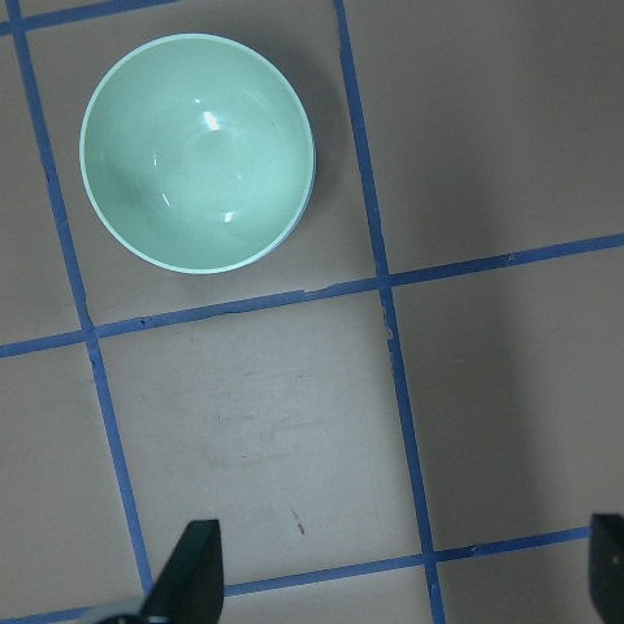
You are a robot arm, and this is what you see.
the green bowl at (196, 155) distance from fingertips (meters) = 0.369
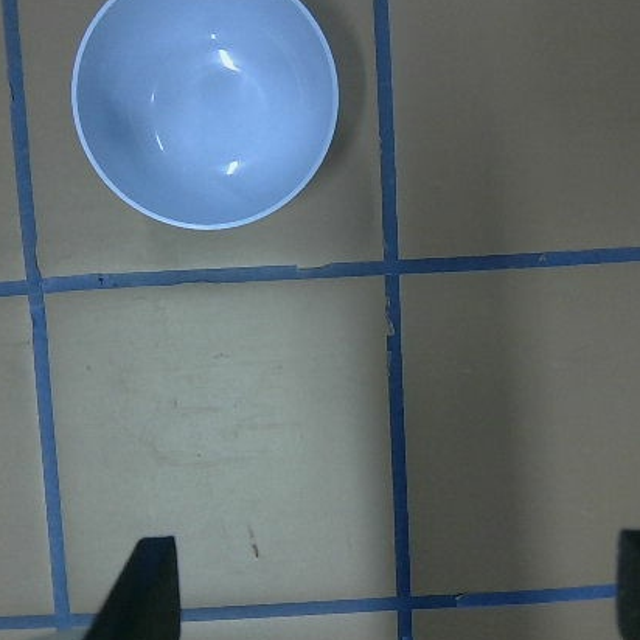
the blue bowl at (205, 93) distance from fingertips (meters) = 0.368
